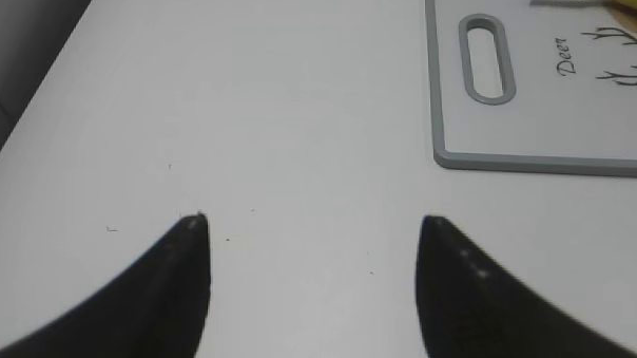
Q: If you want to line up with the board near (532,157), is it a left or a right move?
A: Right.
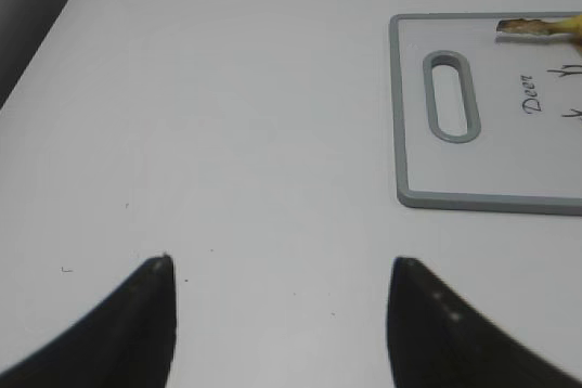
Q: If you want to line up with the board near (409,128), is it a left or a right move?
A: Right.
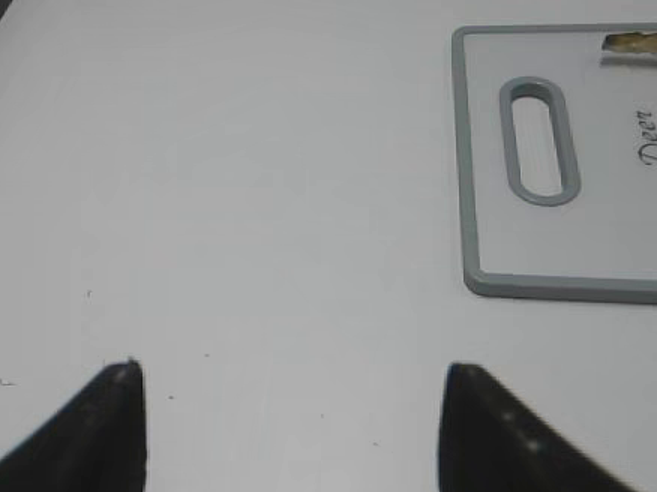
Q: If you want to line up with the board near (474,156), is it a left or a right move?
A: Right.
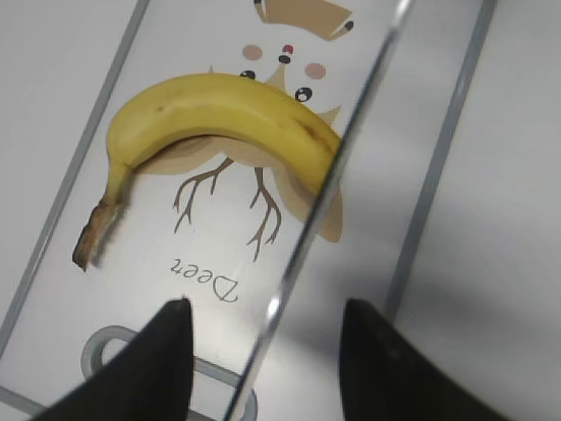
Q: If you want to line up with the banana near (225,117), is it a left or a right move?
A: Left.
